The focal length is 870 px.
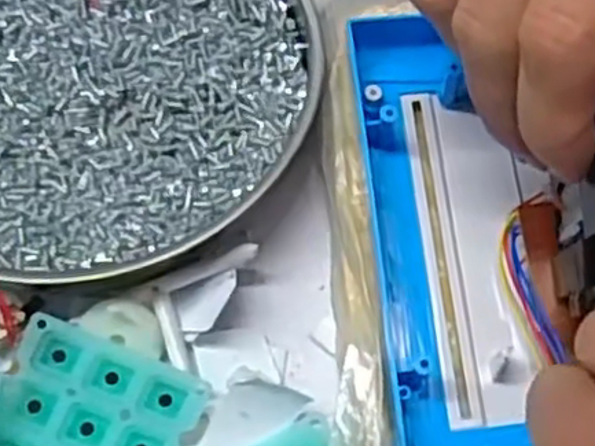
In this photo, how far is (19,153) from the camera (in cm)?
27.0

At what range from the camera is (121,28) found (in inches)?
11.22

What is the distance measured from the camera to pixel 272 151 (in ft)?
0.881

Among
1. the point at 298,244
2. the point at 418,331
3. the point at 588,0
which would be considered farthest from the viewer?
the point at 298,244

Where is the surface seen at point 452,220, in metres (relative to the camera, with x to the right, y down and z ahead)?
(0.043, -0.001, 0.238)

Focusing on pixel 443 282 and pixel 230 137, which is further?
pixel 230 137

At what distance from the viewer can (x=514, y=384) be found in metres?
0.217

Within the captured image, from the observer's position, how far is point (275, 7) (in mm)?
281

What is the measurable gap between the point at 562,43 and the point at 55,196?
15.9 cm

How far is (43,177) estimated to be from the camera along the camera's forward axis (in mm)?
267

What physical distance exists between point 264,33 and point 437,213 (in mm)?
87

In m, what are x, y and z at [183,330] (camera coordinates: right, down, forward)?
(-0.031, 0.029, 0.249)

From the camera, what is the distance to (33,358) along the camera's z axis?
0.242 meters

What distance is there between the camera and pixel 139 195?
26.2cm

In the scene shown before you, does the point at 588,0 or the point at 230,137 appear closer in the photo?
the point at 588,0

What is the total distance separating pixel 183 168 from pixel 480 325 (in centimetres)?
10.1

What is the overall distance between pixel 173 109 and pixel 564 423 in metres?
0.167

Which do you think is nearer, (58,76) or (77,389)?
(77,389)

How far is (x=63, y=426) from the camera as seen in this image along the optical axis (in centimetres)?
23.9

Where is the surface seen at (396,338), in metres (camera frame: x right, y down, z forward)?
(0.026, 0.030, 0.227)

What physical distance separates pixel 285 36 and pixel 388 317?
0.103 m

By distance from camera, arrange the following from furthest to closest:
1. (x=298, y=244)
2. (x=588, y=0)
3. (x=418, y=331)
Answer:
(x=298, y=244), (x=418, y=331), (x=588, y=0)
